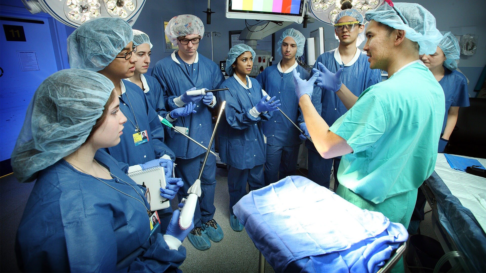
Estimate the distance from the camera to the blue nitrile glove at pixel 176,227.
Approximately 37.2 in.
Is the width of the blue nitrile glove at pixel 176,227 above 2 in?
Yep.
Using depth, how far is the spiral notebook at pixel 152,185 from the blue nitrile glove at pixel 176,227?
Approximately 9.7 in.
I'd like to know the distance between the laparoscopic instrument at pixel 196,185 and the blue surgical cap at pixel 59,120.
Approximately 17.0 in.
